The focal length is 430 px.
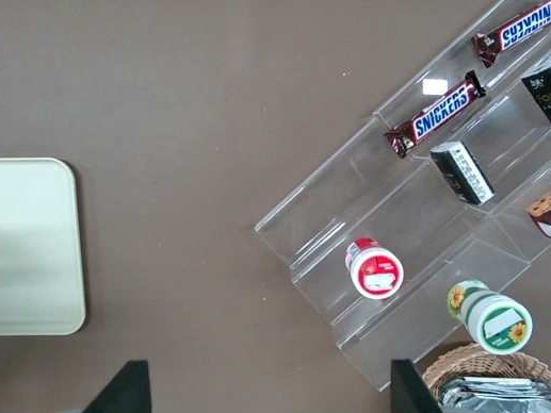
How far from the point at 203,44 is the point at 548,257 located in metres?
0.571

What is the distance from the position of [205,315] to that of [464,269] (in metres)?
0.370

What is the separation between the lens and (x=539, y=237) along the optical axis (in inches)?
19.90

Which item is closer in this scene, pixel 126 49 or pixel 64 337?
pixel 126 49

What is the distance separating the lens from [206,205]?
0.615 meters

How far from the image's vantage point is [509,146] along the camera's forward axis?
22.57 inches

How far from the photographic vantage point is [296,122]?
0.593 metres

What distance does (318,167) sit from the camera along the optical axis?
59.7 cm

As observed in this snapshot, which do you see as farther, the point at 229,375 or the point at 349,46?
the point at 229,375

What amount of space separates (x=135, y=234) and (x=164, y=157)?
0.399 feet

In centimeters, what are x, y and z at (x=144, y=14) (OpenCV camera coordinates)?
(-17.5, -25.7, 58.8)

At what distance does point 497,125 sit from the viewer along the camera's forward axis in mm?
569

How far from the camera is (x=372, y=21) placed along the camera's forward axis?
0.570 meters

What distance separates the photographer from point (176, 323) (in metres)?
0.640

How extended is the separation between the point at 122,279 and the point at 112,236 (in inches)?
2.55

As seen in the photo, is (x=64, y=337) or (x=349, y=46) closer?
(x=349, y=46)

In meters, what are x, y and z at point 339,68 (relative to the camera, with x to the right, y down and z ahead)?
(0.088, -0.189, 0.580)

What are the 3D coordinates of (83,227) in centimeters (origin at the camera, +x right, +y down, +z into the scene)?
(-27.6, 3.0, 63.0)

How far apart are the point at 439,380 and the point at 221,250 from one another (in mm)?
368

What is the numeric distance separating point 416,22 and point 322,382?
0.534 m

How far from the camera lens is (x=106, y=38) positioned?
596mm
